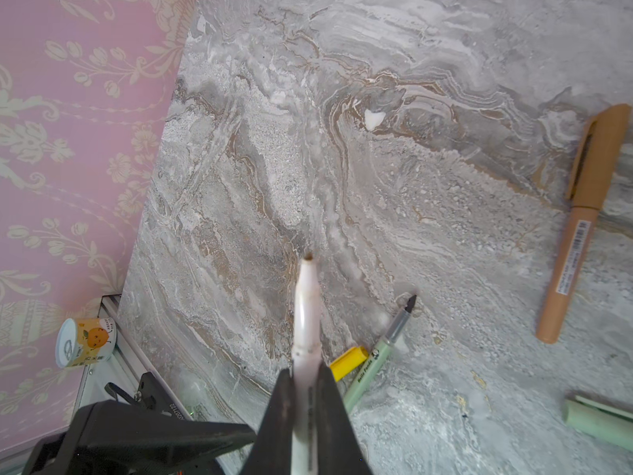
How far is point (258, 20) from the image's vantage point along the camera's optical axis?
0.344m

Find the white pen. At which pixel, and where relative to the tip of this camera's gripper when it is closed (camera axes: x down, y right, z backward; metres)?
(307,312), offset (-0.026, 0.003, 0.009)

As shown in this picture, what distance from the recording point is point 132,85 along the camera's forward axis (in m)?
0.449

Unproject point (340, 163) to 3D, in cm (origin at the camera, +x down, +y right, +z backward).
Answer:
(-6.9, 2.3, -26.5)

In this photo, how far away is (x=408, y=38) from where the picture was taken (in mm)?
240

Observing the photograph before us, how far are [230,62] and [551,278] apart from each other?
0.419 m

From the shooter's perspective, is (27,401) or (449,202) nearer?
(449,202)

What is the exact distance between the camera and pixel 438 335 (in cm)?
21.1

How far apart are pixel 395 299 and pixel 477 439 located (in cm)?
10.1

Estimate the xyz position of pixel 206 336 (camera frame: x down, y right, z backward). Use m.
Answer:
(0.122, -0.146, -0.347)

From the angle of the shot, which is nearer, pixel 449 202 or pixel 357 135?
pixel 449 202

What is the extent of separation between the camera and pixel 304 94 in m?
0.294

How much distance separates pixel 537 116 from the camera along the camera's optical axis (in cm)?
19.0

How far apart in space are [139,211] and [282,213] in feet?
1.294

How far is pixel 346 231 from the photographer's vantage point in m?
0.256

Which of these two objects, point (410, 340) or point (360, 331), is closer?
point (410, 340)

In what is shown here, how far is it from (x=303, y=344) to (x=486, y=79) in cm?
23.0

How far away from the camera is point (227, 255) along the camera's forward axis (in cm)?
33.8
